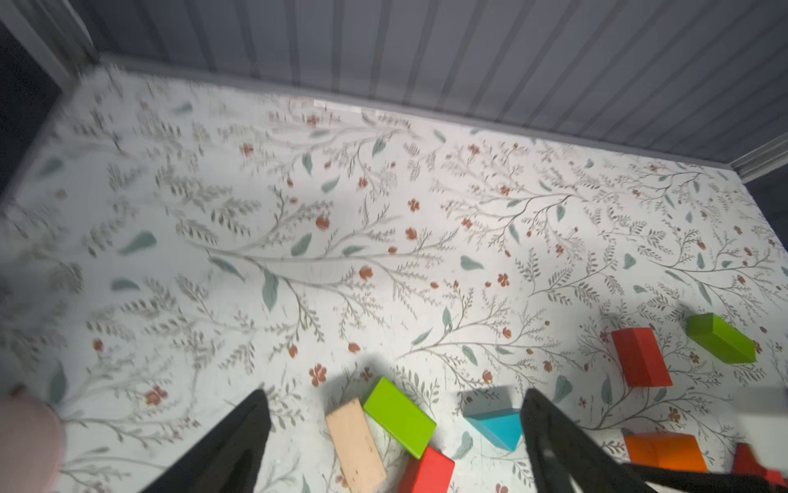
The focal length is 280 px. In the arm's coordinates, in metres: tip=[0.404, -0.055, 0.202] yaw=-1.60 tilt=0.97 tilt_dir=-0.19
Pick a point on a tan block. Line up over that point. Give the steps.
Tan block: pixel (349, 427)
Where the gripper would land: (352, 402)
Offset right in the picture ≈ -0.002 m
Offset up in the picture ≈ -0.016 m
Picture right, in the arm's axes = (cos(yaw), sin(yaw)) = (cos(-1.60), sin(-1.60)) = (-0.029, -1.000)
Picture up, in the arm's axes = (-sin(yaw), cos(yaw)) = (1.000, -0.029)
Move = offset right × picture right + offset up × picture up = -0.002 × (-0.029, -1.000) + (-0.016) × (1.000, -0.029) = (-0.016, 0.002) m
New position = tip + move = (0.404, -0.055) + (-0.016, 0.002) = (0.388, -0.053) m
Length of the move = √((-0.016)² + 0.002²) = 0.016 m
Lined up before the move (within 0.02 m)? 0.016 < 0.02, so yes
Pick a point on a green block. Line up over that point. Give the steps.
Green block: pixel (398, 415)
Where the gripper would land: (352, 402)
Offset right in the picture ≈ 0.039 m
Offset up in the picture ≈ -0.008 m
Picture right, in the arm's axes = (cos(yaw), sin(yaw)) = (cos(-1.60), sin(-1.60)) = (-0.029, -1.000)
Picture up, in the arm's axes = (-sin(yaw), cos(yaw)) = (1.000, -0.029)
Move = offset right × picture right + offset up × picture up = 0.039 × (-0.029, -1.000) + (-0.008) × (1.000, -0.029) = (-0.009, -0.039) m
New position = tip + move = (0.404, -0.055) + (-0.009, -0.039) = (0.395, -0.094) m
Length of the move = √((-0.009)² + (-0.039)²) = 0.040 m
Lined up before the move (within 0.02 m)? 0.040 ≥ 0.02, so no
